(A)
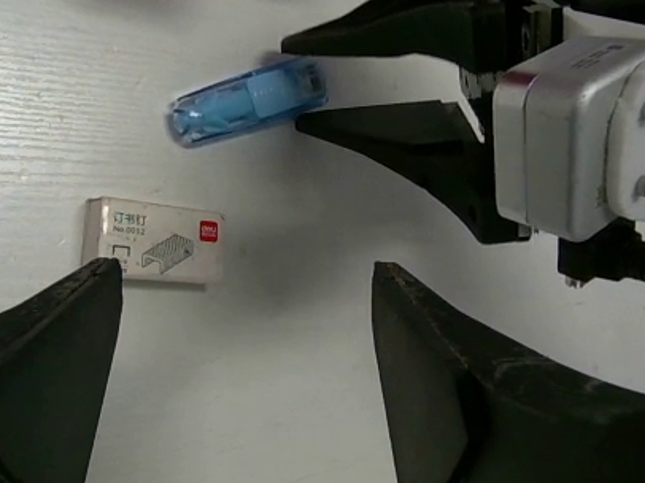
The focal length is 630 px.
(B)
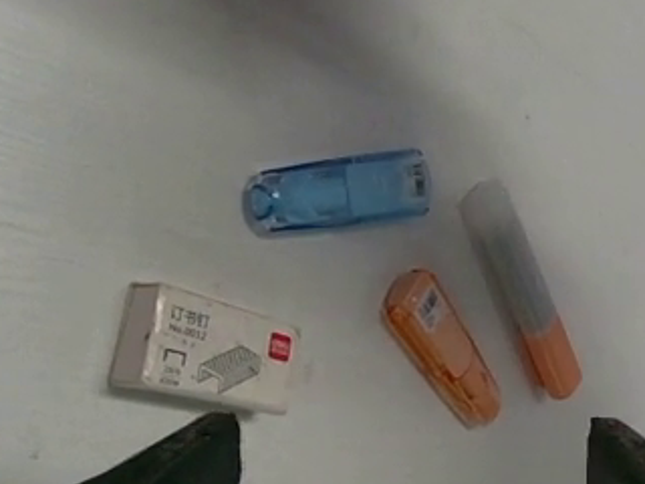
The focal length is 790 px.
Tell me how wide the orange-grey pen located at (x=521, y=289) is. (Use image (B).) The width of the orange-grey pen located at (x=521, y=289) is 0.02 m.
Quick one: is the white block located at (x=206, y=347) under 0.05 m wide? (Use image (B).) Yes
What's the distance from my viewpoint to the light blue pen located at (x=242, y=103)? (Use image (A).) Looking through the camera, the light blue pen located at (x=242, y=103) is about 0.27 m away.
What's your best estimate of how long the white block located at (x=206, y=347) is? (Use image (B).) End to end, the white block located at (x=206, y=347) spans about 0.05 m.
